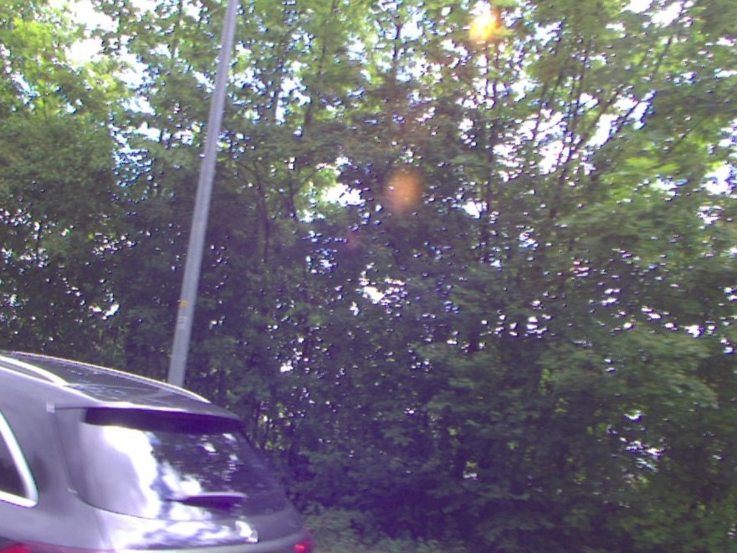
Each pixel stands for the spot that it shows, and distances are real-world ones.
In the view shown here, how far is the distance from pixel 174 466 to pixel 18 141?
711cm

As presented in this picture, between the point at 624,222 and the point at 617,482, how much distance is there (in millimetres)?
2130

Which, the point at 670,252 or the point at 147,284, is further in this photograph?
the point at 147,284

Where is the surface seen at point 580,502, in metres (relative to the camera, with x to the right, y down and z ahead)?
(1.95, 2.02, 7.74)

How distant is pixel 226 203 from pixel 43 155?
6.30 feet

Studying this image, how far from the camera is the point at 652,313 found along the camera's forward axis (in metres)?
7.56

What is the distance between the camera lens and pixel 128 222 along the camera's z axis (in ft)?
28.6

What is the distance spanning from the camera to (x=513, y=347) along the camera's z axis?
727cm

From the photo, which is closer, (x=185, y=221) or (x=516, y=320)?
(x=516, y=320)

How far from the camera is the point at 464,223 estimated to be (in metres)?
8.78

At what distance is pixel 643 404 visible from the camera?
654cm

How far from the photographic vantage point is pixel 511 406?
7163 millimetres

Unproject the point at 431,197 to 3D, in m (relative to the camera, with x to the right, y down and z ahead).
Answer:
(0.60, -0.74, 8.52)

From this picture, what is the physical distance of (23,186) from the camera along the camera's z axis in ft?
28.8

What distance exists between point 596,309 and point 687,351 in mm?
1041

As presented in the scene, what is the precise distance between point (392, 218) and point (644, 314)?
2.73 m

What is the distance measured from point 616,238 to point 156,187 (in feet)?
19.7

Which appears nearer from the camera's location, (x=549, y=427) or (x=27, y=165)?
(x=549, y=427)

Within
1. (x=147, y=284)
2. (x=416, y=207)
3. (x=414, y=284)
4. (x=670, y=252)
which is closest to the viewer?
(x=670, y=252)

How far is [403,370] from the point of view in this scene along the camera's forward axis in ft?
24.7

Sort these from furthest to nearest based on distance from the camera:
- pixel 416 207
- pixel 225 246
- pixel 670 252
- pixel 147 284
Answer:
pixel 416 207 → pixel 225 246 → pixel 147 284 → pixel 670 252

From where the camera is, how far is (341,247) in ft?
25.3

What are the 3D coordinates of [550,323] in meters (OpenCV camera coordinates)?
(1.51, 0.40, 7.17)
